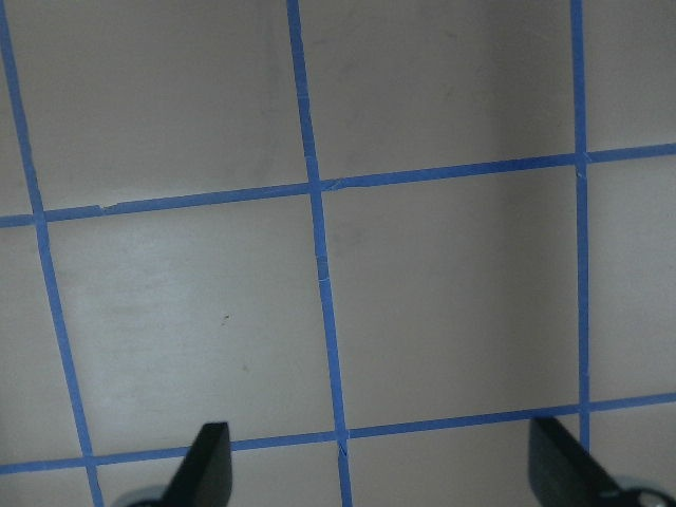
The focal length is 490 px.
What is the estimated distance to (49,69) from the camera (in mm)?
415

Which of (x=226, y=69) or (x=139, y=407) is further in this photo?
(x=139, y=407)

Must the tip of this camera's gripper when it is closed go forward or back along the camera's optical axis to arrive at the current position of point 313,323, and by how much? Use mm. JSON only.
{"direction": "forward", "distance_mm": 299}

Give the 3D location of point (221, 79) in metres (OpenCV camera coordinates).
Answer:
(-0.102, -0.149, 0.420)

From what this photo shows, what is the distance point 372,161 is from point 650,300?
29.5cm

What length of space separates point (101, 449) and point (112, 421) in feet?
0.104

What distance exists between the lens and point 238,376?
0.467 meters

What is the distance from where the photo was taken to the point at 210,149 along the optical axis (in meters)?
0.430

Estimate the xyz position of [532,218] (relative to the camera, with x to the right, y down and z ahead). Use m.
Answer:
(0.175, -0.032, 0.447)

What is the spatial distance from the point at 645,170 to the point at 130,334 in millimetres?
495

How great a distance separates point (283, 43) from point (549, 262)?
0.307m

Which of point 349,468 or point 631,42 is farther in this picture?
point 349,468

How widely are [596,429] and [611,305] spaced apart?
127mm

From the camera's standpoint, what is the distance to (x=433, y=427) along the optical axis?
480 millimetres

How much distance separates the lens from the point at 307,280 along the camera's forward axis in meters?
0.452

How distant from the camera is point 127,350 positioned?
0.459 m

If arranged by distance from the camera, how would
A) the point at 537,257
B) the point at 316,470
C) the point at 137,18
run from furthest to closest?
the point at 316,470, the point at 537,257, the point at 137,18

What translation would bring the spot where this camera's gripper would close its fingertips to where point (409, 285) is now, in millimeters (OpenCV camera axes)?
(52, -28, 295)

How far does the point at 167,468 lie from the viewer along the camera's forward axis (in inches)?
19.00

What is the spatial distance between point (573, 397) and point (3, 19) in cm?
61.3

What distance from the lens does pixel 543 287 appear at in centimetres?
45.9

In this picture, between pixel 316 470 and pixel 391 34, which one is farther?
pixel 316 470

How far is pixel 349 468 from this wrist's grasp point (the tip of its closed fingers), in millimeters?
361

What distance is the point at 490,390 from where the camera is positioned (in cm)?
47.5

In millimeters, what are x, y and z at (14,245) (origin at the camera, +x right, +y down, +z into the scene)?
(-293, -7, 439)

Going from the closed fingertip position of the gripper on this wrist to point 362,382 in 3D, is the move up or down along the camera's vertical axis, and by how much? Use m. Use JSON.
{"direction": "down", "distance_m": 0.066}

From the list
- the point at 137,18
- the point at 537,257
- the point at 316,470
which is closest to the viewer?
the point at 137,18
